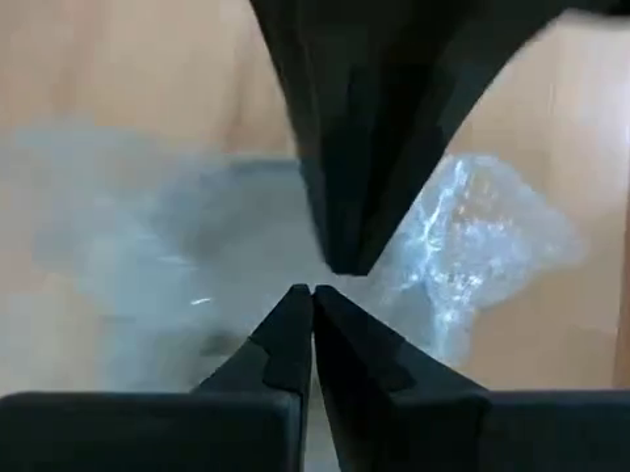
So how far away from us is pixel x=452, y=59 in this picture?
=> About 6.5 cm.
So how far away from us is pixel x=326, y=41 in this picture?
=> About 6.3 cm.
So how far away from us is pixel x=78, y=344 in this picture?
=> About 17.4 cm.
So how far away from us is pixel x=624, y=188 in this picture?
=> About 22.1 cm.
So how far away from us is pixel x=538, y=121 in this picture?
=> About 21.9 cm.
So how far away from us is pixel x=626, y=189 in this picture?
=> About 22.2 cm.
